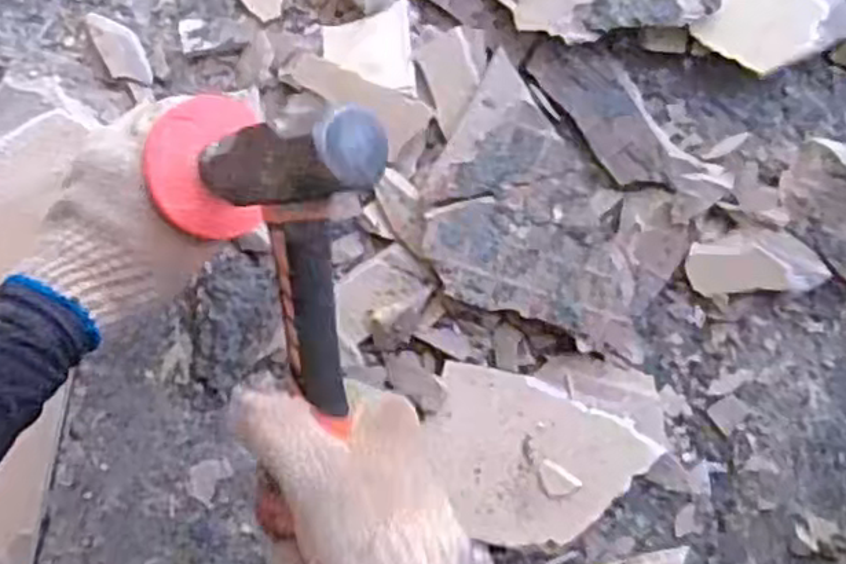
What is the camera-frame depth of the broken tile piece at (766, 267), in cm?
51.6
